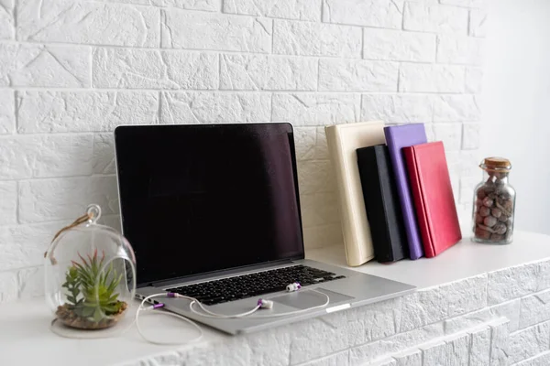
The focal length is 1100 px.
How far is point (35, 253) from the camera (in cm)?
156.6
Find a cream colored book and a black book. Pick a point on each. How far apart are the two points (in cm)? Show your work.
Cream colored book: pixel (352, 183), depth ≈ 177.5 cm
Black book: pixel (382, 203), depth ≈ 177.4 cm
Offset across the image ≈ 5.9 cm
Depth offset = 177.5 - 177.4 = 0.1 cm
Straight-line distance = sqrt(offset across the image^2 + depth offset^2) = sqrt(5.9^2 + 0.1^2) = 5.9 cm
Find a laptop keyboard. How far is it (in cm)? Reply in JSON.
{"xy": [253, 284], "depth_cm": 161.2}
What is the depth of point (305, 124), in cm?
185.3
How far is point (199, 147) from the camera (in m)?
1.648
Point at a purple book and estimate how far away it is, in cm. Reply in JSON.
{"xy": [402, 177], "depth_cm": 180.6}
